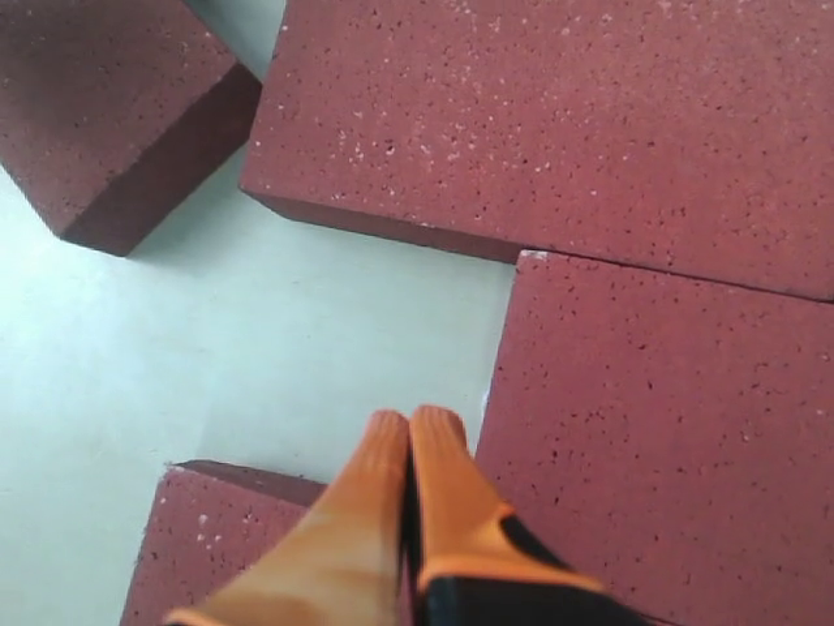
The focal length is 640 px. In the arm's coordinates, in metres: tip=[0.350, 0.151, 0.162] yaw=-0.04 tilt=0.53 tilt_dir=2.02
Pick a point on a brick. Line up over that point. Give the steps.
Brick: at (658, 431)
Spot straight below the gripper: (494, 404)
Error right in the image ~ 0.058 m
Error up in the image ~ -0.008 m
Image right, in the arm's axes = (cos(yaw), sin(yaw)) = (cos(-0.04), sin(-0.04)) = (0.999, -0.040)
Image up, in the arm's axes = (-sin(yaw), cos(yaw)) = (0.040, 0.999)
Move = error right * image right + error up * image up = 0.058 * (0.999, -0.040) + (-0.008) * (0.040, 0.999) = (0.058, -0.010) m
New position = tip + move = (0.350, 0.151) + (0.058, -0.010) = (0.408, 0.141) m
Length of the move = sqrt(0.058**2 + (-0.010)**2) = 0.059 m
Lined up already (within 0.02 m)? 0.059 >= 0.02, so no
